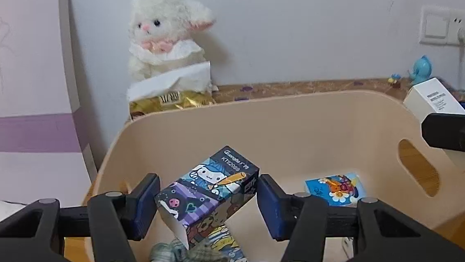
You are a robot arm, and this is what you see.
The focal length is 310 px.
Query: Tell me the width of the small colourful box at (198, 203) in the real world. A rough figure will do.
Result: ~3 centimeters
Query: Depth to the big beige tub at (301, 138), please. A rough figure will do.
Result: ~34 centimeters
Query: For the plush lamb at (164, 19) and the small colourful box at (198, 203), which is farther from the camera?
Result: The plush lamb
